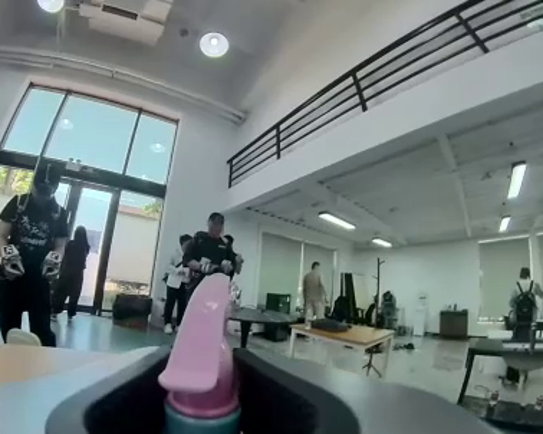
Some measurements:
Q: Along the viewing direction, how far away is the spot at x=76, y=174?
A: 2464 millimeters
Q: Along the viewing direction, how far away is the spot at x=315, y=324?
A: 2158 millimeters
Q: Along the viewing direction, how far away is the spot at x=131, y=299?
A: 2338 millimeters
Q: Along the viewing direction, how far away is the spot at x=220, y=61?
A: 3816 millimeters
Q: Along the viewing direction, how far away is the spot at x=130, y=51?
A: 3026 millimeters
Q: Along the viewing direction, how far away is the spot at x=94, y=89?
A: 2724 millimeters
